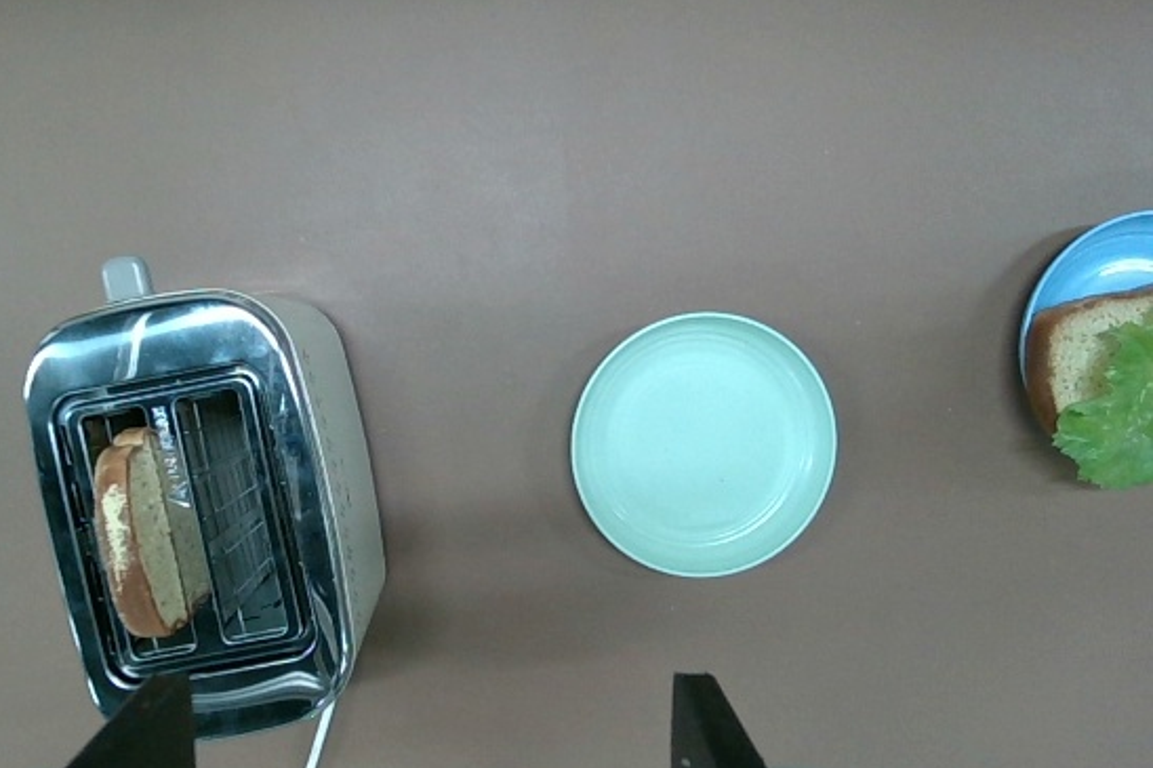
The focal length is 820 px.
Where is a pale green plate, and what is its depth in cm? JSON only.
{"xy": [705, 415], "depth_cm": 61.7}
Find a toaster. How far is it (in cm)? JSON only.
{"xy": [238, 379], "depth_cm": 43.6}
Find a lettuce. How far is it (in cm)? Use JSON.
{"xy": [1103, 432], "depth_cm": 56.8}
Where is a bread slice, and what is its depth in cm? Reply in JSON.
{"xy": [1065, 344], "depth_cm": 58.3}
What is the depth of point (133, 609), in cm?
39.8
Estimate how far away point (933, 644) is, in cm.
63.9
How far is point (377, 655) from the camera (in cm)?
63.5
